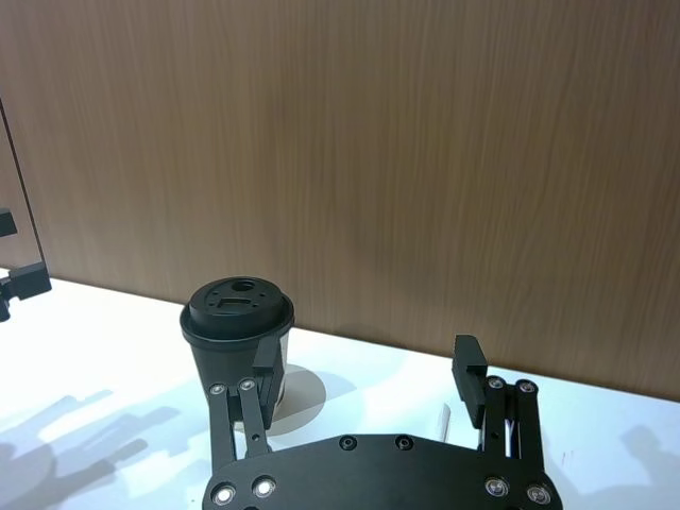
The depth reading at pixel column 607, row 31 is 30.0cm.
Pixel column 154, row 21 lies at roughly 41.3cm from the camera.
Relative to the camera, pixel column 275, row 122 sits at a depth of 41.1cm.
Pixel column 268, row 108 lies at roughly 40.8cm from the camera.
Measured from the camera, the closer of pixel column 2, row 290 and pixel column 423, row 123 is pixel column 2, row 290.
